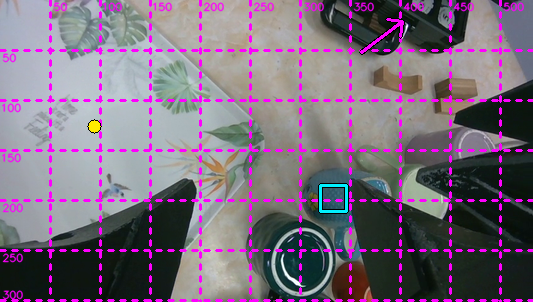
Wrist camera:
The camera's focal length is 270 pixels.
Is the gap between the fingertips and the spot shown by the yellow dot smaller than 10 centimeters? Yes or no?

no

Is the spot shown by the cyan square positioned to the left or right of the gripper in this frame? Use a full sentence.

Relative to the gripper, the spot shown by the cyan square is on the right.

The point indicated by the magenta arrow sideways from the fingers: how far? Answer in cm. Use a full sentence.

In the left-right direction, the point indicated by the magenta arrow is displaced from the claw by 20.3 centimeters to the right.

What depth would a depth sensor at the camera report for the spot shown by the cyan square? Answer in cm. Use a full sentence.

The spot shown by the cyan square is at a depth of 32.1 centimeters.

